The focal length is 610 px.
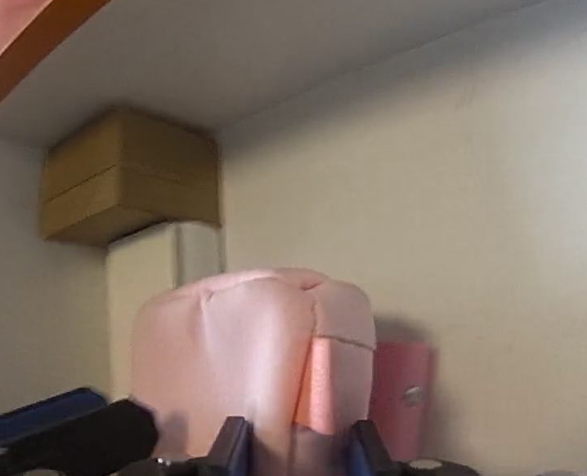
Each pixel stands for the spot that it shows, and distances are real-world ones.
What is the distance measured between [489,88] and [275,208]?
0.098 meters

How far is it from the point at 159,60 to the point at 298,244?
8.9cm

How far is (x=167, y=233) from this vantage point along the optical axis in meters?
0.250

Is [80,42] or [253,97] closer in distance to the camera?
[80,42]

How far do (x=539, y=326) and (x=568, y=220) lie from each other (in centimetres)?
3.5

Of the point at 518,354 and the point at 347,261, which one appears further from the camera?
the point at 347,261

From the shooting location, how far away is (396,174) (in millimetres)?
218

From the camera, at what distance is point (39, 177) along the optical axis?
0.877ft

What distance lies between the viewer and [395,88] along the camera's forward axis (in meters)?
0.223

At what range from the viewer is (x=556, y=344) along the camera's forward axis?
0.173 meters

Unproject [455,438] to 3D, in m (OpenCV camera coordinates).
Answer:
(0.053, 0.065, 0.188)

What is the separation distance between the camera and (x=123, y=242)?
26.7 cm

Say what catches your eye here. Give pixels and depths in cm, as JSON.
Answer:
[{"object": "white box", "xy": [157, 264], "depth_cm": 25.1}, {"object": "brown box", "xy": [132, 181], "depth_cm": 23.5}, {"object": "pouch", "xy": [256, 337], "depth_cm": 14.9}]

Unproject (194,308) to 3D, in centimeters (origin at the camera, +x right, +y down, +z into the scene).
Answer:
(-3.0, 2.1, 18.0)

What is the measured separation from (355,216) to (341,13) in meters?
0.074

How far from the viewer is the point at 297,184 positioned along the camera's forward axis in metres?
0.245

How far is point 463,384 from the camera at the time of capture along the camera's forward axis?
0.190 m

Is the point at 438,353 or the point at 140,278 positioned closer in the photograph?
the point at 438,353
